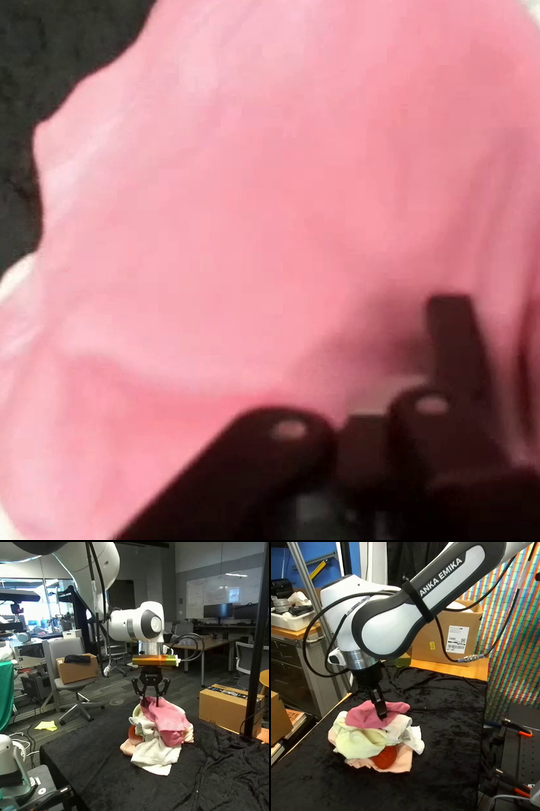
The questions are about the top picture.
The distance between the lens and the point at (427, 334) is 0.158 m.
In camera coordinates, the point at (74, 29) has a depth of 0.328 m.
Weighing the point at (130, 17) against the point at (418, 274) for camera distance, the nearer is the point at (418, 274).
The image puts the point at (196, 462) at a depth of 0.115 m.
